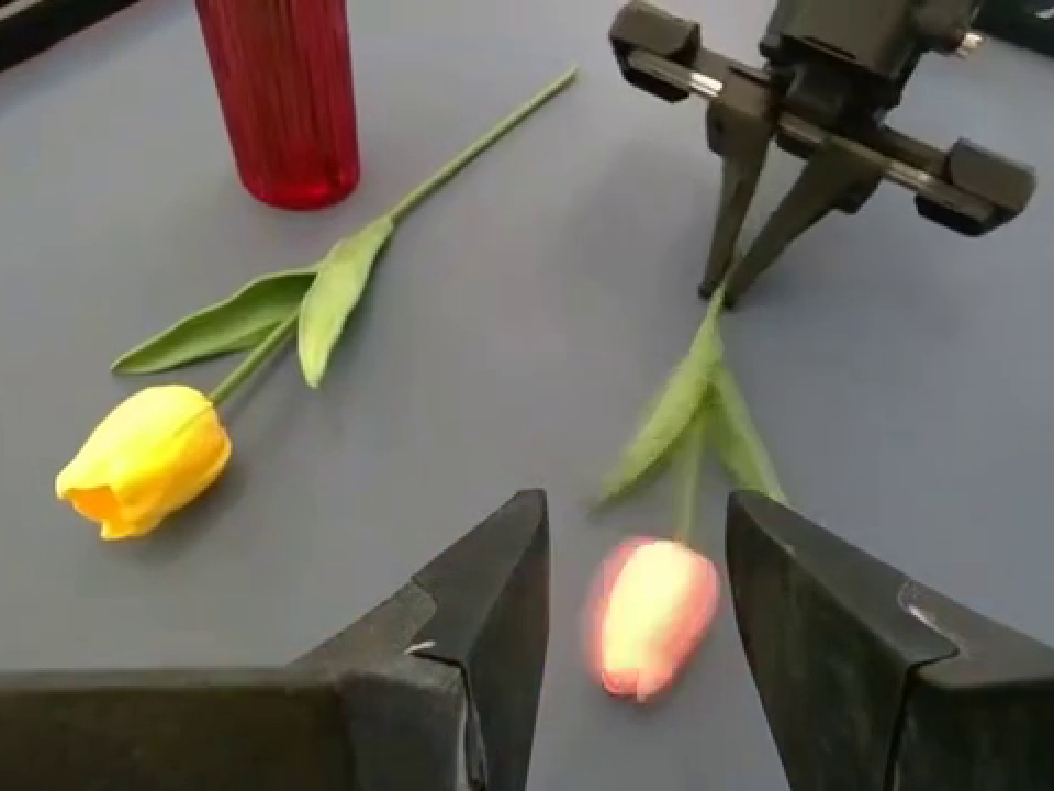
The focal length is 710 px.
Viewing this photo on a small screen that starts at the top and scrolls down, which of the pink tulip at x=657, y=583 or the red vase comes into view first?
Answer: the red vase
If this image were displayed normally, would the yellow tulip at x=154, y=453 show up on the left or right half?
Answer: left
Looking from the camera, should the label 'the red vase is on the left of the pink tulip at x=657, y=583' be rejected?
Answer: no
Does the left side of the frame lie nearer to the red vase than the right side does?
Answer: yes
